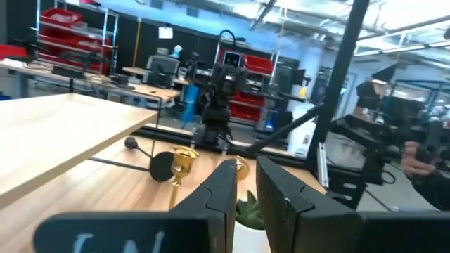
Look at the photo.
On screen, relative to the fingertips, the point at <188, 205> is lower.
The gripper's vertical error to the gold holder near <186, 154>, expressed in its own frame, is 3 inches down.
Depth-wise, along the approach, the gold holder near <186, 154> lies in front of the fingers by 6 inches.
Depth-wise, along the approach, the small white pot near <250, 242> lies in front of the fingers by 5 inches.
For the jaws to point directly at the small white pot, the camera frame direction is down.
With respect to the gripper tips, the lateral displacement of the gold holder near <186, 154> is 2 inches to the left.
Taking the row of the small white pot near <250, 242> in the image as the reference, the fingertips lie above it.
